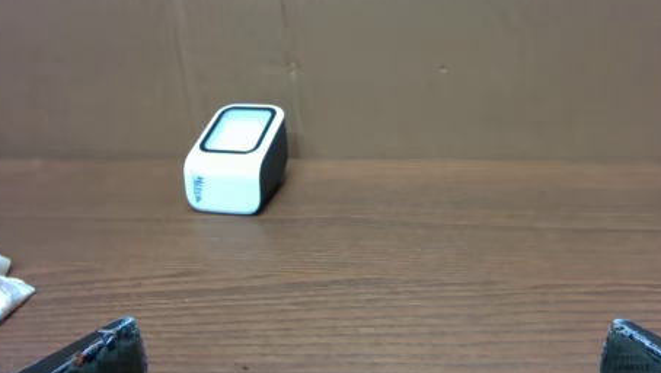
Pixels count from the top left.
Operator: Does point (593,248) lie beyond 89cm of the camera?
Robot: No.
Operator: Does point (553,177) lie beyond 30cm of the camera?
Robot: Yes.
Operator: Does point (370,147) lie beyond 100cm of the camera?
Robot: No.
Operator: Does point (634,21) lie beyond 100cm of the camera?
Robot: No.
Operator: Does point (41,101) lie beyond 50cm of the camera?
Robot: Yes.
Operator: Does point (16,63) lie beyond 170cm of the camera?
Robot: No.
